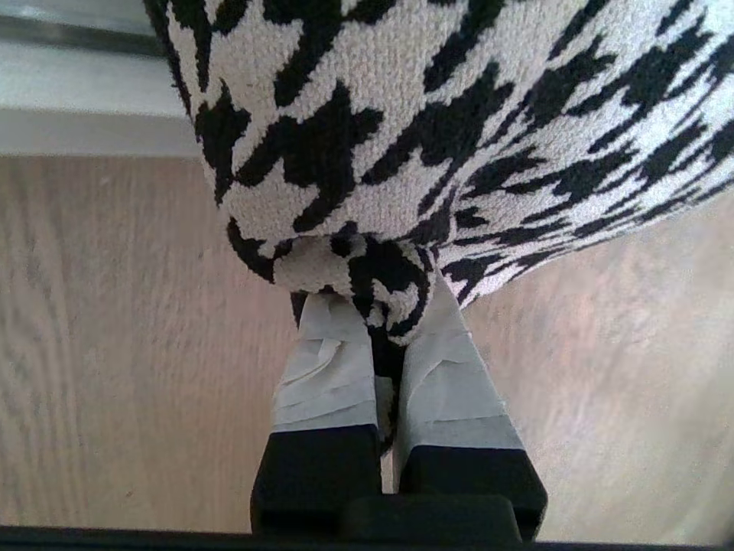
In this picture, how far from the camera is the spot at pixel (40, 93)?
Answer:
Depth: 0.144 metres.
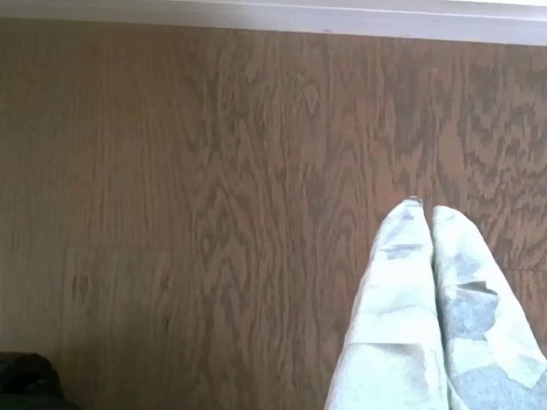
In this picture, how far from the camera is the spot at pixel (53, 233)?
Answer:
Depth: 0.622 metres.
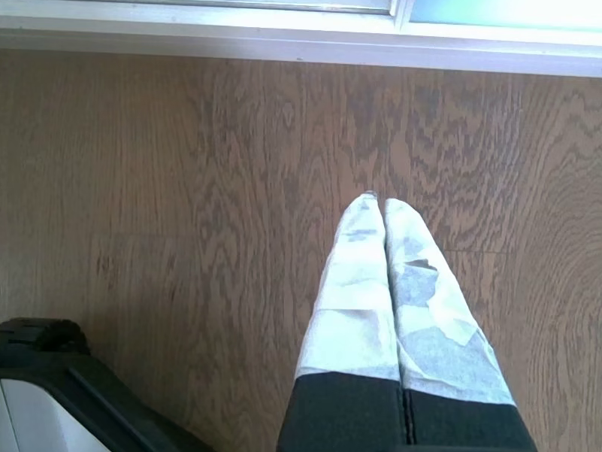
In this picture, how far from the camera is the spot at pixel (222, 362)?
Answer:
Depth: 0.584 metres.
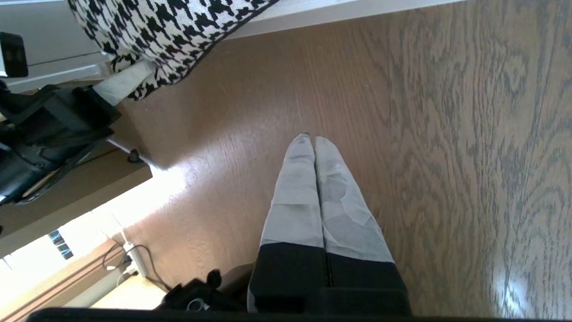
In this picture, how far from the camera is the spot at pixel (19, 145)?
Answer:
Depth: 0.303 metres.
